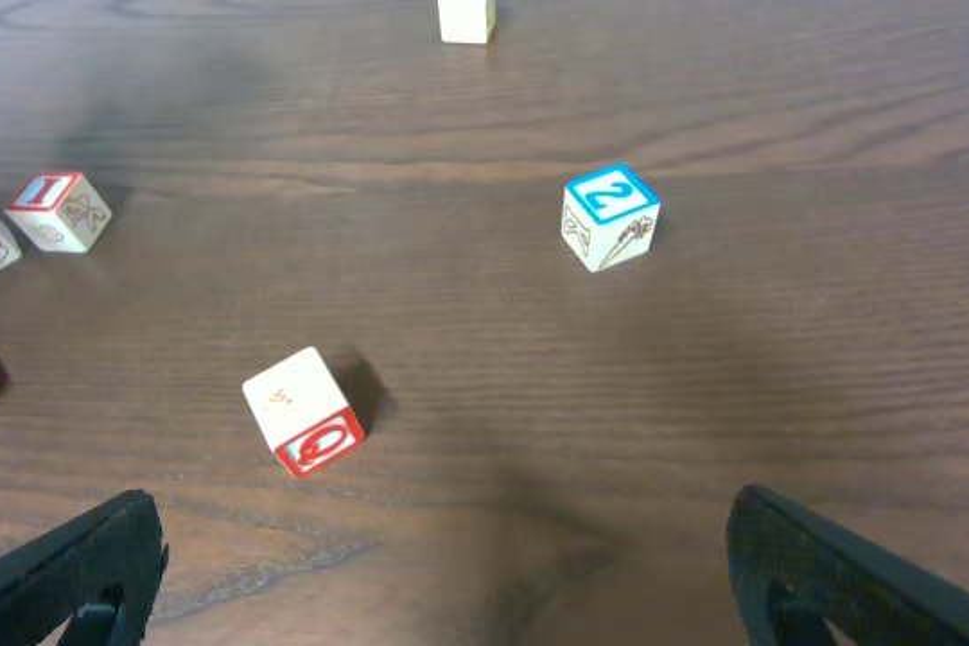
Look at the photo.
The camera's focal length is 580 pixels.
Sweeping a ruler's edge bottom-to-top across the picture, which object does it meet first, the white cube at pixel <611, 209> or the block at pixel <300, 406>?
the block
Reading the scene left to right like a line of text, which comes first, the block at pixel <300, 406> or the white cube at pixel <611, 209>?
the block
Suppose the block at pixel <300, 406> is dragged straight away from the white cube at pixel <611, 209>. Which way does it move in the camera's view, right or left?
left
